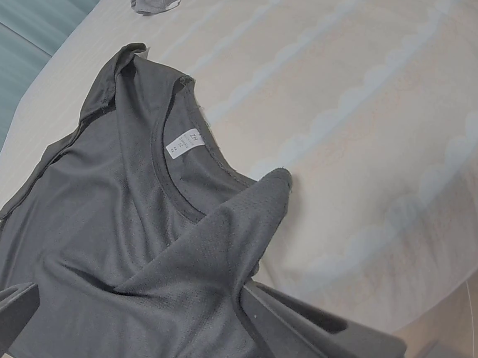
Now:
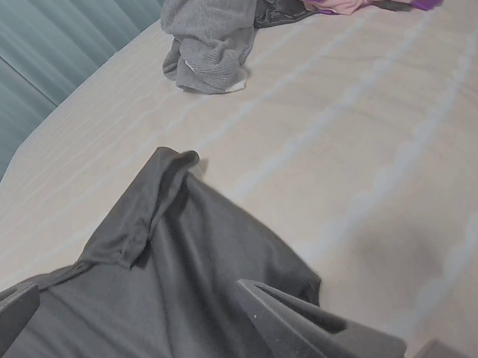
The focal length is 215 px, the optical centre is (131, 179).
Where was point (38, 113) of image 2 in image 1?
[36, 67]
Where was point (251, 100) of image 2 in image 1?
[179, 11]
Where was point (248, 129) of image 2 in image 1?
[173, 27]
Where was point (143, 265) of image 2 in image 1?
[109, 111]
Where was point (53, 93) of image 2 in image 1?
[47, 45]
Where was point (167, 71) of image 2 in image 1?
[133, 5]
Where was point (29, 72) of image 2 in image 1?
[23, 29]
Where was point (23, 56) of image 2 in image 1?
[15, 14]
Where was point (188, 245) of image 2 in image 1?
[132, 90]
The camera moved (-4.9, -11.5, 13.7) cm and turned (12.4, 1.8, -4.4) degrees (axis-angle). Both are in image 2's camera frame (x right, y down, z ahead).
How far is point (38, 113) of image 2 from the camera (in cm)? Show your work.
Same point in image 1: (36, 67)
Lens distortion: too large to triangulate
Depth: about 153.0 cm
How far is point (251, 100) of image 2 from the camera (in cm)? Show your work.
Same point in image 1: (179, 11)
Lens distortion: too large to triangulate
Depth: about 22.1 cm
